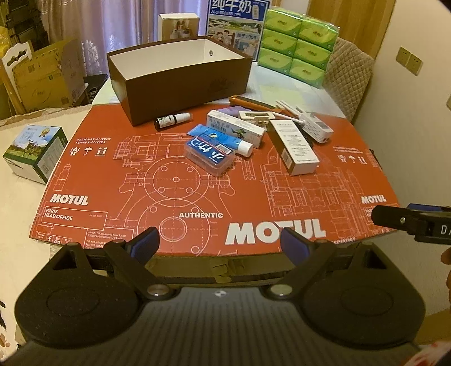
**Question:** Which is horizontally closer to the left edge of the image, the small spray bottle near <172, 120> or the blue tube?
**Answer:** the small spray bottle

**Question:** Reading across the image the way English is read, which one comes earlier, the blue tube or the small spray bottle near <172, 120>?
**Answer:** the small spray bottle

